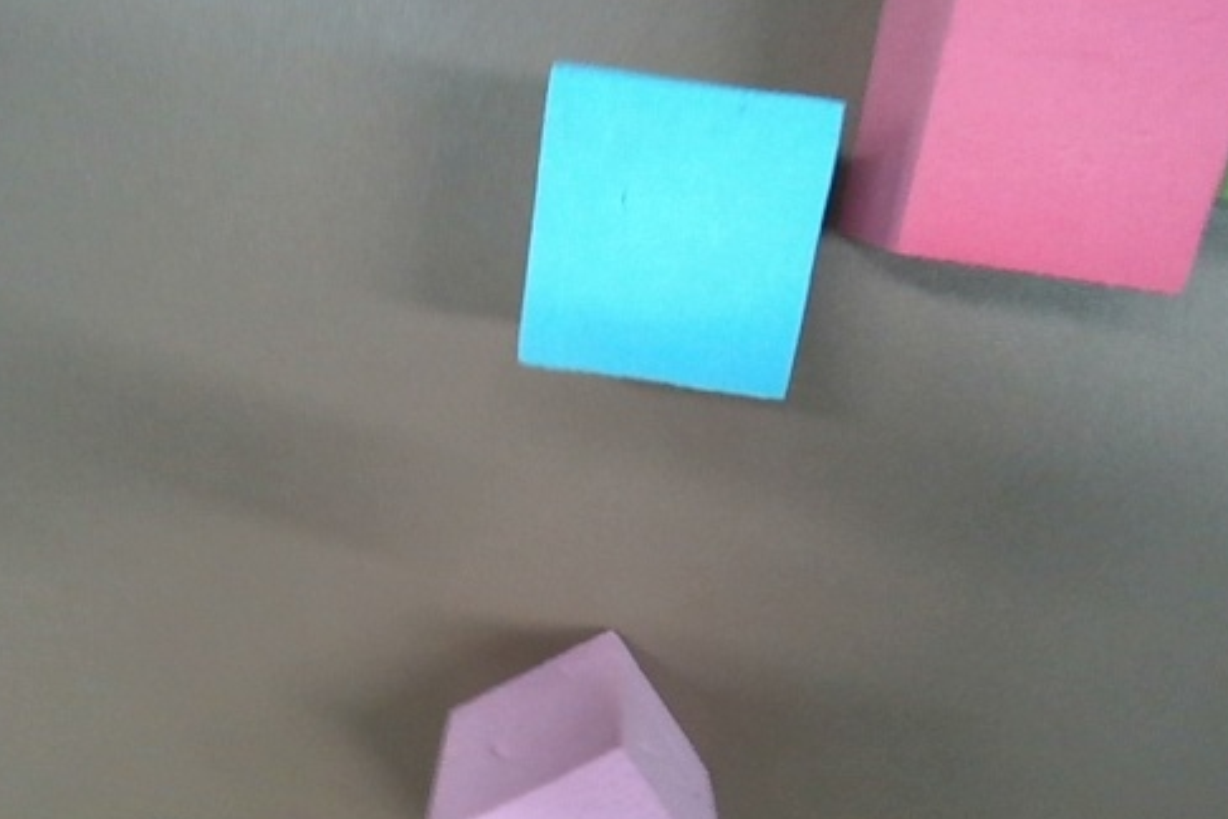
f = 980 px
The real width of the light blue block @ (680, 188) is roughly 5.8 centimeters.
